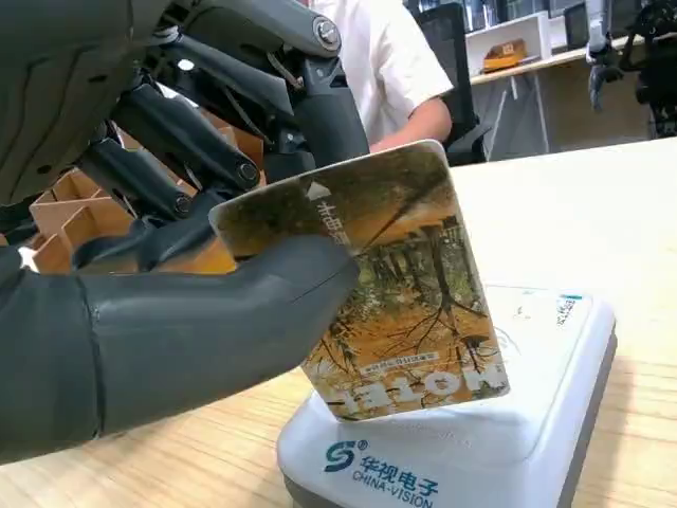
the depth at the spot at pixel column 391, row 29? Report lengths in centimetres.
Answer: approx. 85.9cm
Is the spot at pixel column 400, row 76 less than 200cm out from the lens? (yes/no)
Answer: yes
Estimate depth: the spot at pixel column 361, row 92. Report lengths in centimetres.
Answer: approx. 93.3cm
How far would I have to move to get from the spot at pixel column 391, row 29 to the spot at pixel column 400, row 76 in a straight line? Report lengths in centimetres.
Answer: approx. 8.9cm
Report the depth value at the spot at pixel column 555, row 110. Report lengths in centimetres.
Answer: approx. 287.0cm
